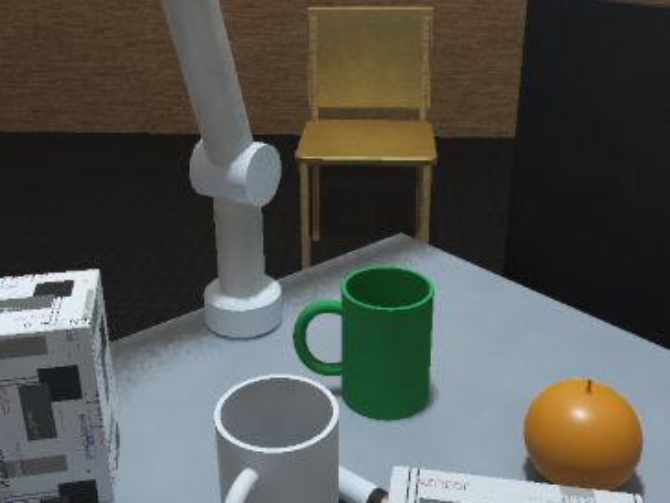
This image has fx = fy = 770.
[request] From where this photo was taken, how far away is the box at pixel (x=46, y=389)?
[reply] 18.2 in from the camera.
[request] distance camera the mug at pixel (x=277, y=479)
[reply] It's roughly 16.6 in from the lens.
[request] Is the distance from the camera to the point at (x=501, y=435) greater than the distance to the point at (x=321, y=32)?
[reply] no
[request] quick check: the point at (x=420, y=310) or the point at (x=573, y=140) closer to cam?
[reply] The point at (x=420, y=310) is in front.
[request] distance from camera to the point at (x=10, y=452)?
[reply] 18.8 in.
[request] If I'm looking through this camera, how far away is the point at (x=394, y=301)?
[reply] It's about 24.1 in away.
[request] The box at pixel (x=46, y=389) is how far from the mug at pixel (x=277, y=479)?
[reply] About 6.0 in.
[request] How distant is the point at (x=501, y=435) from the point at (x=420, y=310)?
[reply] ~4.3 in
